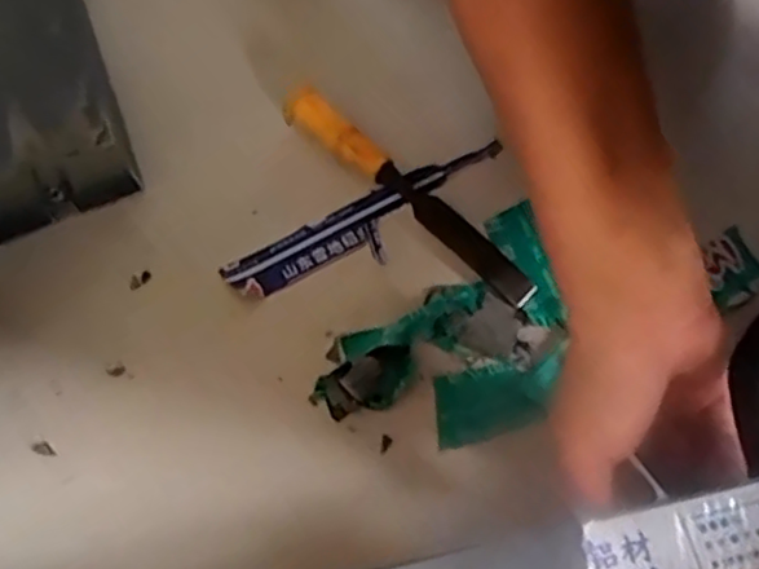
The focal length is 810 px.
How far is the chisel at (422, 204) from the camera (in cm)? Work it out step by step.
Edges: (290, 96), (531, 299)
True span ≈ 19.6 cm
Span in pixels = √((531 - 290)² + (299 - 96)²) = 315 px
Depth = focal length × true span / span in pixels = 810 × 19.6 / 315 = 50.4 cm
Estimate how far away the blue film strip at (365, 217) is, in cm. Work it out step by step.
Edges: (233, 289), (501, 148)
True span ≈ 18.8 cm
Span in pixels = √((501 - 233)² + (289 - 148)²) = 303 px
Depth = focal length × true span / span in pixels = 810 × 18.8 / 303 = 50.3 cm
